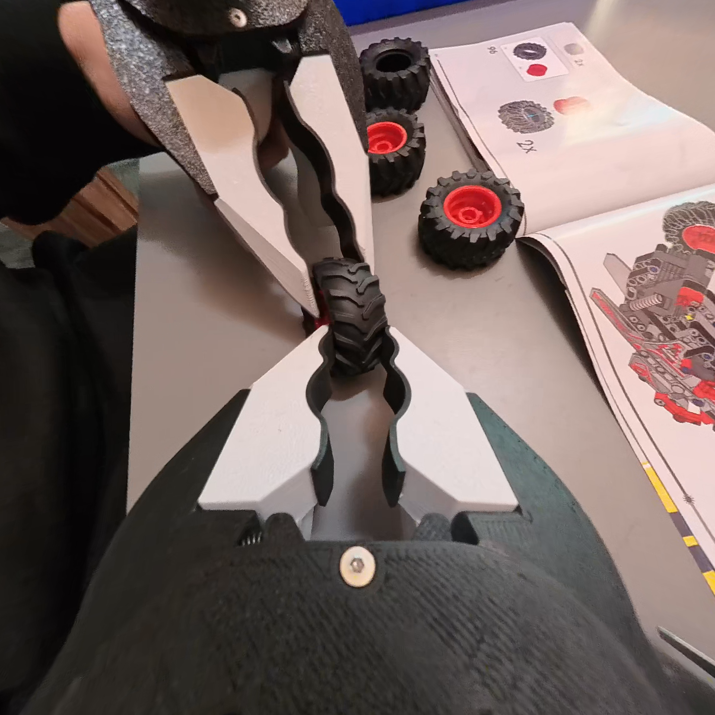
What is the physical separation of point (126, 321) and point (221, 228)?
0.122m

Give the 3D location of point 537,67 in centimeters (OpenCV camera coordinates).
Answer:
(14.0, -22.6, 23.3)

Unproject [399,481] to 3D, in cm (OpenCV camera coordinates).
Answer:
(1.0, 2.9, 7.1)

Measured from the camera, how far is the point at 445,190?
172 millimetres

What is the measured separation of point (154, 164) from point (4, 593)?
0.951ft

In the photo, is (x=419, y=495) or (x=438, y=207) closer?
(x=419, y=495)

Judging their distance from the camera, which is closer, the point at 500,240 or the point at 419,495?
the point at 419,495

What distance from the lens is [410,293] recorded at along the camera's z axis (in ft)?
0.585

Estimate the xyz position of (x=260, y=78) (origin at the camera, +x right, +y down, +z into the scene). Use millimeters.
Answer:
(-44, -128, 137)

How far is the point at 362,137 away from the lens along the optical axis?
138 mm

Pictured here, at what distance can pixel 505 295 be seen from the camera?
0.563 ft

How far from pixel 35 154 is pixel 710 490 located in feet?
1.374

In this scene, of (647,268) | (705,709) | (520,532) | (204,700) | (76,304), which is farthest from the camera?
(76,304)

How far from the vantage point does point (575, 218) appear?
18.1cm

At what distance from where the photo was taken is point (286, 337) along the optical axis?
0.176m

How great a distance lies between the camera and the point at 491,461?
72mm

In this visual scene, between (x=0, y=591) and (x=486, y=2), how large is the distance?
551 mm

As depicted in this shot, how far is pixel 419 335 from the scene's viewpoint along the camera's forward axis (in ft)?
0.553

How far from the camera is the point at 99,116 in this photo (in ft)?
0.608

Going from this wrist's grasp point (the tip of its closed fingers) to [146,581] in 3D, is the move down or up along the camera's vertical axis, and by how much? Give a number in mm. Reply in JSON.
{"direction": "down", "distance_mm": 53}

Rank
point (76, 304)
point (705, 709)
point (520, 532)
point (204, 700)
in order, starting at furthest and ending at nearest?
point (76, 304) → point (705, 709) → point (520, 532) → point (204, 700)

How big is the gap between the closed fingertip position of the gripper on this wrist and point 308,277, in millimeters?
35

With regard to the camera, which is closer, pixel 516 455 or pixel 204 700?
pixel 204 700

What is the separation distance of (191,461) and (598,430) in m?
0.169

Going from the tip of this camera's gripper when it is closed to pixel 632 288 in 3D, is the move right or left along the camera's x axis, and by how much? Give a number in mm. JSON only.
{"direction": "right", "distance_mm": 139}

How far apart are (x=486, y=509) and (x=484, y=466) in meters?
0.010

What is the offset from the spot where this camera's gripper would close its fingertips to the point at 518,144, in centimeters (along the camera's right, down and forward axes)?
(10.7, -12.8, 4.7)
